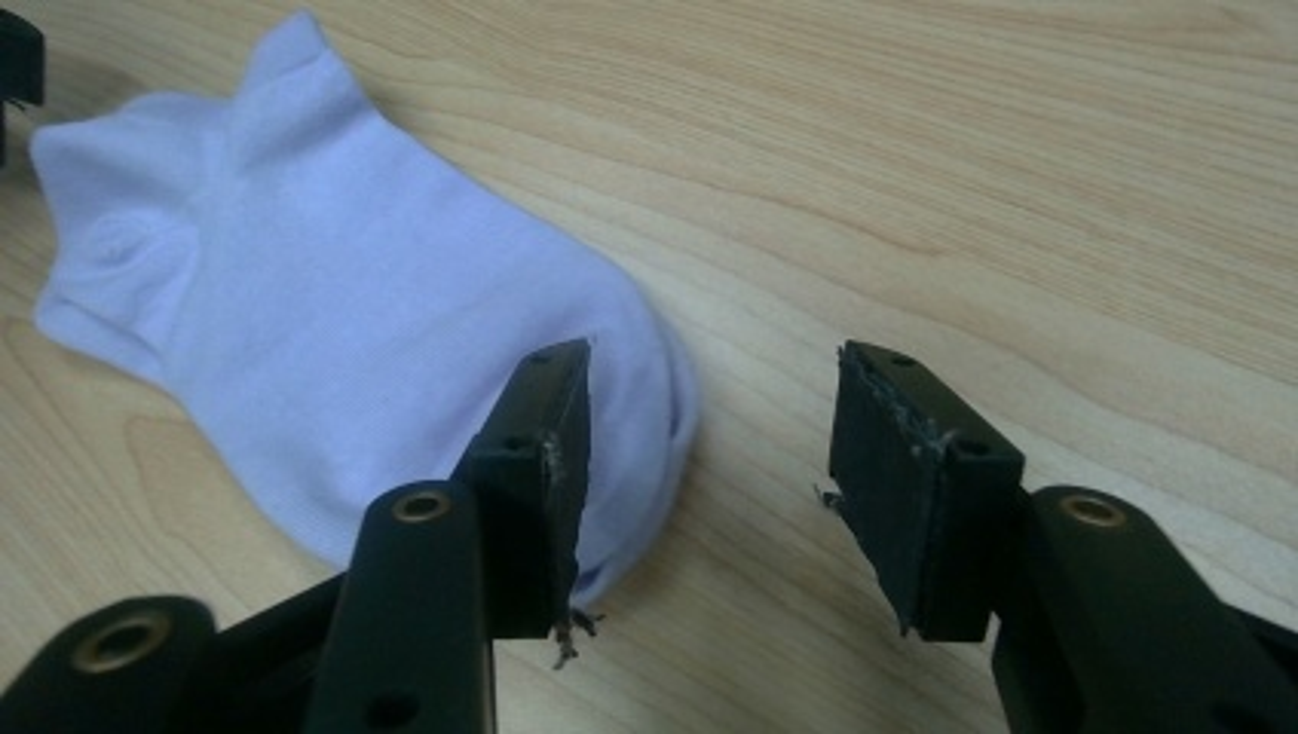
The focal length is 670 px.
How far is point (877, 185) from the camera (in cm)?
15.9
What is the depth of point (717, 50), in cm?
18.6
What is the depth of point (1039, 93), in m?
0.163
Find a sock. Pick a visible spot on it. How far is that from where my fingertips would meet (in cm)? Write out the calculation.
Where the fingertips would meet: at (700, 405), depth ≈ 11.2 cm
Sock: at (353, 304), depth ≈ 15.2 cm
Forward = object depth - fingertip depth = 15.2 - 11.2 = 4.0 cm
Right of the fingertips ≈ -7.6 cm
Down from the fingertips ≈ -2.1 cm
Distance = √(forward² + right² + down²) = √(4.0² + (-7.6)² + (-2.1)²) = 8.8 cm
